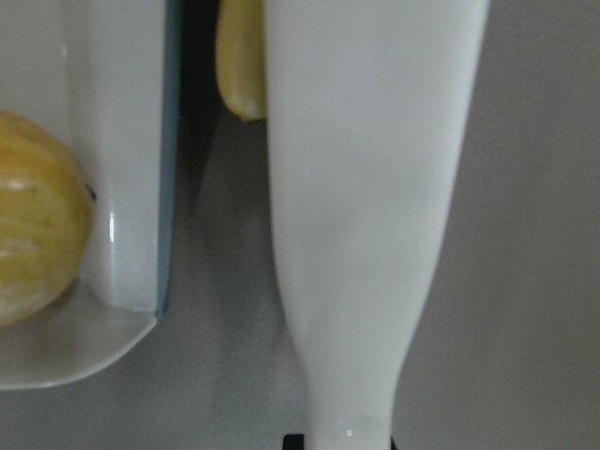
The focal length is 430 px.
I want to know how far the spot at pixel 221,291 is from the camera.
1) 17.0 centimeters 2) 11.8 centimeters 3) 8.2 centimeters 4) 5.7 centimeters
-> 1) 17.0 centimeters
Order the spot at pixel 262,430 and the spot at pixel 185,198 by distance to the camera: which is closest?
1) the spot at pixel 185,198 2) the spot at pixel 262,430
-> 1) the spot at pixel 185,198
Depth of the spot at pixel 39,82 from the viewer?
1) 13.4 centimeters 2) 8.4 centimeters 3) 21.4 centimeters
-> 1) 13.4 centimeters
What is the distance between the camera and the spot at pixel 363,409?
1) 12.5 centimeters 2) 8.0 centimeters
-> 1) 12.5 centimeters
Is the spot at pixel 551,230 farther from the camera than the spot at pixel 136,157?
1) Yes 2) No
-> 1) Yes
